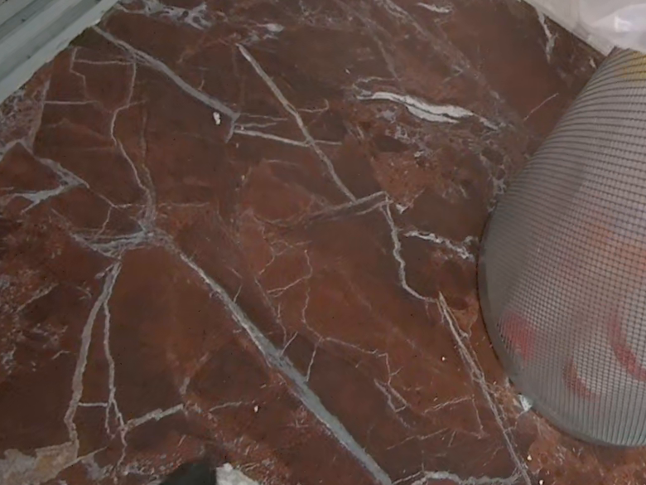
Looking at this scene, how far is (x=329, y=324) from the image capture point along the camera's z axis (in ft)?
1.23

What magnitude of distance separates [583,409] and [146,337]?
259mm

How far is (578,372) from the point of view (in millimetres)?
312

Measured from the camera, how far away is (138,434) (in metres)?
0.34

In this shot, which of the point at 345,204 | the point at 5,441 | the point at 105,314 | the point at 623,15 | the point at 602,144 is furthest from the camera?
the point at 345,204

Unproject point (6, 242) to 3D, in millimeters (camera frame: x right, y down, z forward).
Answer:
(-160, -3, 364)

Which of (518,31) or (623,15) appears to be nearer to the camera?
(623,15)

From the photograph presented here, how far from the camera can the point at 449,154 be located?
0.44 m

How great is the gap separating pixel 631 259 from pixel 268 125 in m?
0.27

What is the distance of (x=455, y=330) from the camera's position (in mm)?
387

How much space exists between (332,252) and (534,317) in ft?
0.46

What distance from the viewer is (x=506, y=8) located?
516mm

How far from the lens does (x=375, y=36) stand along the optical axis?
0.47m

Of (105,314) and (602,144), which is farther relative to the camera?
(105,314)

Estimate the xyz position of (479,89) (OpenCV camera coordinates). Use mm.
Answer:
(136, -126, 469)

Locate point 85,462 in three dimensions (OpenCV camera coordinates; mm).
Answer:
(-107, 98, 332)

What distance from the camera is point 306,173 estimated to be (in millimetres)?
410

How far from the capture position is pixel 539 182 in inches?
12.97

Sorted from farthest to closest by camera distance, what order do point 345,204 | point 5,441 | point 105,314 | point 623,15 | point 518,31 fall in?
point 518,31 → point 345,204 → point 105,314 → point 5,441 → point 623,15

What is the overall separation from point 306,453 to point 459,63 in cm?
31.6

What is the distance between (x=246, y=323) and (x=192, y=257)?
0.163 ft

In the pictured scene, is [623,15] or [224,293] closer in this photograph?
[623,15]

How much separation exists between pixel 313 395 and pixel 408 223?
0.418 ft
